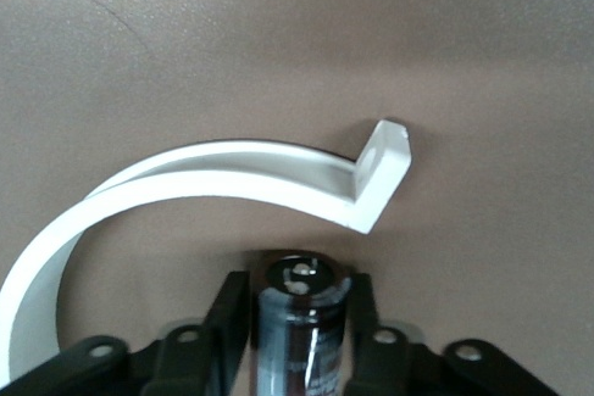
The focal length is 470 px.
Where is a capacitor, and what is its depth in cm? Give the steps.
Location: (300, 285)
Edge pixels: (252, 337), (342, 338)
Span in the image = sqrt((342 - 252)**2 + (338 - 337)**2) = 90 px
Physical span ~ 2.7 cm
Distance = focal length * physical span / span in the image = 470 * 2.7 / 90 = 14.1 cm
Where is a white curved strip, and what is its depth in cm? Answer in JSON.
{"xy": [316, 182], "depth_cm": 12.9}
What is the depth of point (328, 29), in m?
0.137
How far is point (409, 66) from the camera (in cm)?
13.9
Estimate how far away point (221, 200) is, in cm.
15.4
